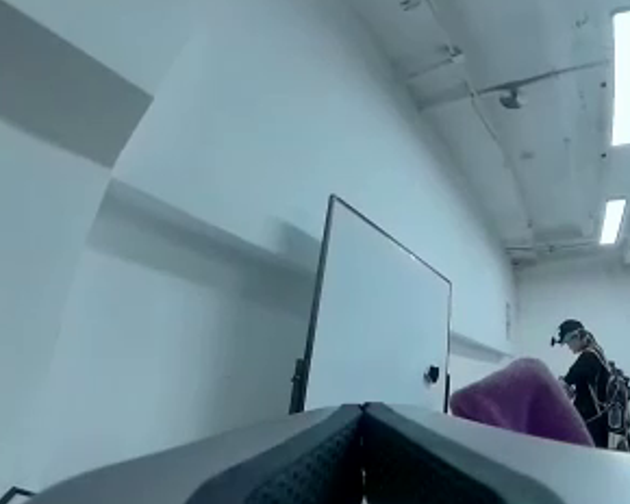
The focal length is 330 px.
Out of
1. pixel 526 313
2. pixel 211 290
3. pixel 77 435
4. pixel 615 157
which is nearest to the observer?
pixel 77 435

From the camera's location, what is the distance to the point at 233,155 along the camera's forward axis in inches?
40.81

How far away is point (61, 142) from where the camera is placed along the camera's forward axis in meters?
0.629

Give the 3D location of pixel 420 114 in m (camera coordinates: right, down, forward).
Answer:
(0.816, -1.104, 2.393)

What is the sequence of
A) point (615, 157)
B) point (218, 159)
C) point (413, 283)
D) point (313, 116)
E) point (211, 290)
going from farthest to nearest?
point (615, 157) > point (413, 283) > point (313, 116) > point (211, 290) > point (218, 159)

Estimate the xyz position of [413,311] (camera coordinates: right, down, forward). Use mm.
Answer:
(475, 293, 1525)

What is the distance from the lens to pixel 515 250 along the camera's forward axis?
4.531m

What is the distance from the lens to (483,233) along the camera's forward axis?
3.516 meters

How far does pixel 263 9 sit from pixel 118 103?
2.983ft

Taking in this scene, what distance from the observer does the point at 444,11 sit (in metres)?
1.751

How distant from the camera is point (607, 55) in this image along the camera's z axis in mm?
1604

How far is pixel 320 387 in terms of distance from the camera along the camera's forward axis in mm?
989

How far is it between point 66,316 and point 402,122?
2114 mm

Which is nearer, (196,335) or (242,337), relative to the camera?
(196,335)

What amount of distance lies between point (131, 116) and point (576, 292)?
19.542ft

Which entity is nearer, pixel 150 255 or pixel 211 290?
pixel 150 255

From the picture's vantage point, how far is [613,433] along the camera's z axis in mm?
1409

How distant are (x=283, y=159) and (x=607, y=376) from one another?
2292 millimetres

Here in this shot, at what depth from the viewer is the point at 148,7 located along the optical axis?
0.642 meters

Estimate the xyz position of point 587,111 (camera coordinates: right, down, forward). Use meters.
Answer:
(2.402, -1.280, 2.203)

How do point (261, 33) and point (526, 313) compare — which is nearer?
point (261, 33)

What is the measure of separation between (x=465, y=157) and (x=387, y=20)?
1588 mm

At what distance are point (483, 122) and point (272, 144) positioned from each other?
2.014m
